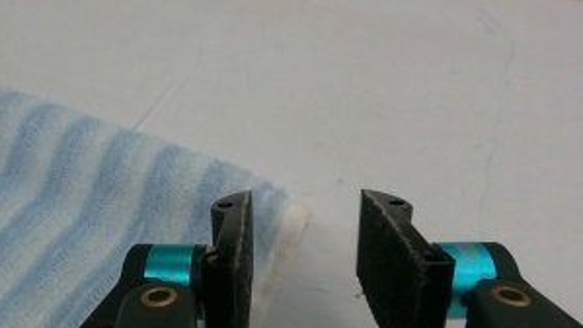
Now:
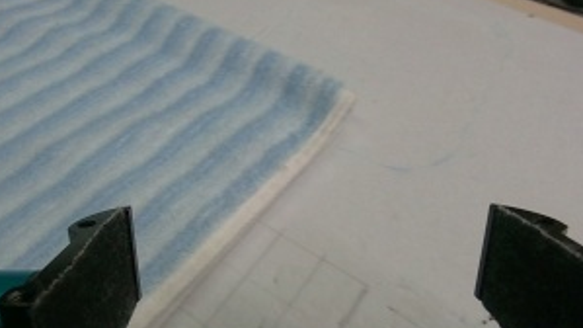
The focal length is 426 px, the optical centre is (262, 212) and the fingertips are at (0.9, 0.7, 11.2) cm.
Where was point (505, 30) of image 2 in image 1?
[497, 20]
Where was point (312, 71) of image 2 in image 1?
[235, 173]
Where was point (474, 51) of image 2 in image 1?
[464, 64]
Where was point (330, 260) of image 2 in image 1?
out of view
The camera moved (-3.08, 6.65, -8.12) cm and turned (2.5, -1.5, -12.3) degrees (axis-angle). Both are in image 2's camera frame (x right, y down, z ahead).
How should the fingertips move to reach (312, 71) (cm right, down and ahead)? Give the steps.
Same point in image 1: (235, 173)
Lens distortion: small
Without the rotation = (235, 173) rotated by (-2.5, 1.5, 12.3) degrees = (253, 188)
Disparity in y = 188 - 71 = 117 px
Pixels from centre = 188 - 212 = -24 px
Depth = (focal length · move down - pixels from centre · move ahead) / disparity = (426 · 6.65 - (-24) · (-8.12)) / 117 = (2832.9 - 194.88) / 117 = 2638.02 / 117 = 22.5 cm
Right of the camera = (x - centre x) · depth / focal length = (312 - 262) · 22.5 / 426 = 2.6 cm
Down from the camera = (y - centre y) · depth / focal length = (71 - 212) · 22.5 / 426 = -7.4 cm
Offset = (right, down, depth) - fingertips = (2.6, -7.4, 22.5) - (0.9, 0.7, 11.2) = (1.7, -8.1, 11.3) cm
Between the fingers? no
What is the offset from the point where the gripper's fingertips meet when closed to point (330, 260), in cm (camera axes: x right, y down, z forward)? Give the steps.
Same point in image 1: out of view, so can't triangulate
Depth ≈ 16.6 cm
Right of the camera = (x - centre x) · depth / focal length = (330 - 262) · 16.6 / 426 = 2.6 cm
Down from the camera = (y - centre y) · depth / focal length = (260 - 212) · 16.6 / 426 = 1.9 cm
Offset = (right, down, depth) - fingertips = (2.6, 1.9, 16.6) - (0.9, 0.7, 11.2) = (1.7, 1.2, 5.4) cm
Between the fingers? no
